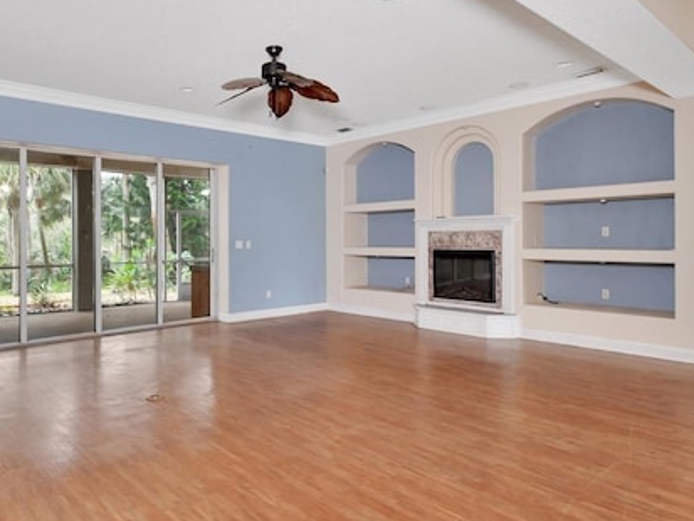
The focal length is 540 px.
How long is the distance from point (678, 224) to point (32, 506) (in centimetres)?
620

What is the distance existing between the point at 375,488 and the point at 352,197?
6.88 meters

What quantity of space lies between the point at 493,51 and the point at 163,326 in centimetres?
525

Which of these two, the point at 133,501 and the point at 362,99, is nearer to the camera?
the point at 133,501

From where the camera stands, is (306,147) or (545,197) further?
(306,147)

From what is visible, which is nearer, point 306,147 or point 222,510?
point 222,510

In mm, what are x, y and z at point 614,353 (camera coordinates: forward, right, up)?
(6145, 2863, -1016)

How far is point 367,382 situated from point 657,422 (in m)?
2.10

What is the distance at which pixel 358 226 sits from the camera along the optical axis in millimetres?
9339

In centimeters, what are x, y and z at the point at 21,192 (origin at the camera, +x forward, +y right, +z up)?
(590, -381, 80)

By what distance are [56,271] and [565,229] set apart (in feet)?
21.5

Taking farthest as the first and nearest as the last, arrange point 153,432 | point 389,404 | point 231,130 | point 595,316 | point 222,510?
1. point 231,130
2. point 595,316
3. point 389,404
4. point 153,432
5. point 222,510

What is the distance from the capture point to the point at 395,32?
15.0 feet

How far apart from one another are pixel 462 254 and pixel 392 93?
7.89ft

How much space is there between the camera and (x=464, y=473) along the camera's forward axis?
9.63ft

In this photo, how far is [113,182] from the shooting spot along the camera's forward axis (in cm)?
679

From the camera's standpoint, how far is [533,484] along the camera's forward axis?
283 centimetres

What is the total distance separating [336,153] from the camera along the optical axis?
915 cm

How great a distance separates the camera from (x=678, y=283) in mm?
5918

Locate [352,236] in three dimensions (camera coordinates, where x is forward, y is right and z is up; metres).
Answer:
(9.23, 0.06, 0.41)

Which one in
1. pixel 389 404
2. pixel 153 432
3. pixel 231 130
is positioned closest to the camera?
pixel 153 432

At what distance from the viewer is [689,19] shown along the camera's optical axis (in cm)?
424

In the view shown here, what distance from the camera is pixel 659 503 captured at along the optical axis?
8.78 feet
